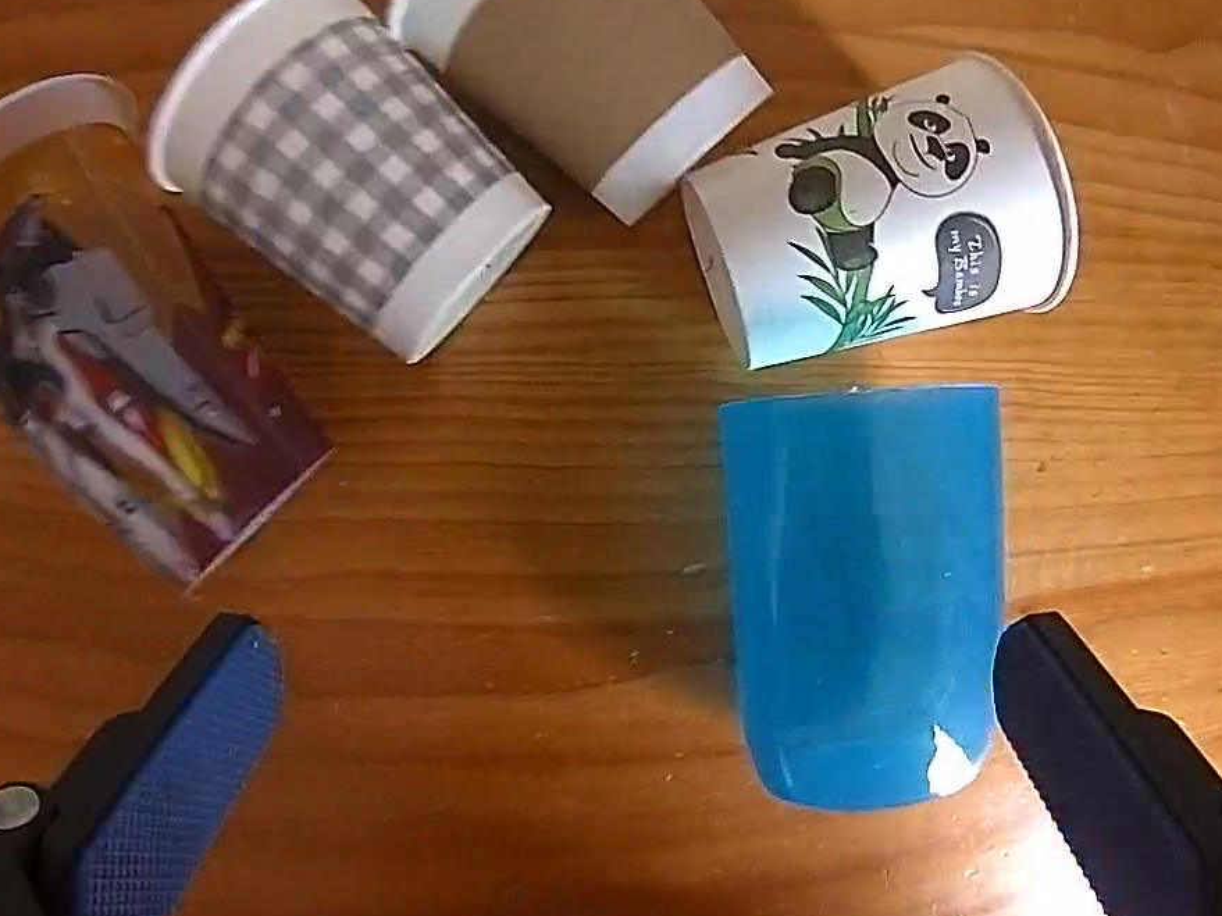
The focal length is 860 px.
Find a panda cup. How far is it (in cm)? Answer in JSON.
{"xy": [887, 213], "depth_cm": 18.3}
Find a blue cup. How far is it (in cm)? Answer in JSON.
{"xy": [859, 588], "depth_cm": 17.8}
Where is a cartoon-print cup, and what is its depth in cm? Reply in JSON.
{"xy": [102, 324], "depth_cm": 15.8}
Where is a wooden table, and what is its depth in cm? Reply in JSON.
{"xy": [491, 533], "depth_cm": 22.5}
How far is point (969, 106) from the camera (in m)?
0.184
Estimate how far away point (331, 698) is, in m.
0.216
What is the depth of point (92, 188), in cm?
16.3
